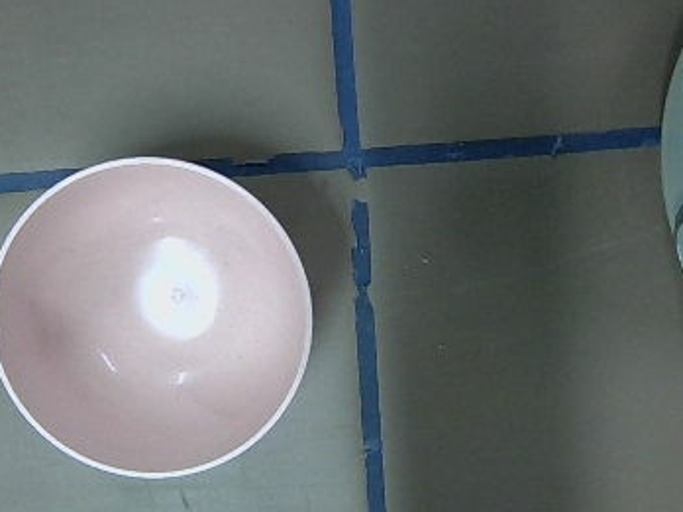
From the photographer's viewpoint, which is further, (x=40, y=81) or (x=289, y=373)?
(x=40, y=81)

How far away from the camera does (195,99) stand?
0.465 metres

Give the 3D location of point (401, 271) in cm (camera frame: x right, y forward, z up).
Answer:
(3.1, 47.7, -0.8)

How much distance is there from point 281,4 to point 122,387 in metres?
0.212

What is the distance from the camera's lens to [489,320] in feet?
1.578

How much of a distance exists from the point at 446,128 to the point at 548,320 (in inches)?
4.50

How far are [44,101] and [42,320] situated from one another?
0.371 ft

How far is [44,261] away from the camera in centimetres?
44.6

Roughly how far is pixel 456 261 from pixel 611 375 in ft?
0.337

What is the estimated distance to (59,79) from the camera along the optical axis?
463 mm

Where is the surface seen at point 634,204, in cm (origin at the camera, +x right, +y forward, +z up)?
(15.1, 47.4, 2.6)

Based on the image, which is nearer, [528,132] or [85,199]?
[85,199]

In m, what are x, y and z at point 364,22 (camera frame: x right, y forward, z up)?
(0.011, 0.461, 0.118)

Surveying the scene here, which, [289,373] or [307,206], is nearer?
[289,373]

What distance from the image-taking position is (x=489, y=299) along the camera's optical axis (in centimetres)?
47.9

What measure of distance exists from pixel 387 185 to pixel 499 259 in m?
0.070

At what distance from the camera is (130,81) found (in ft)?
1.522

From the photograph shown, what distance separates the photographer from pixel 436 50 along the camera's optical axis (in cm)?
46.3

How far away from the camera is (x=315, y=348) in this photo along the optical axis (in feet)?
1.582

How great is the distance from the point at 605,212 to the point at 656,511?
0.541 feet

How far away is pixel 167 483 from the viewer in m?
0.491
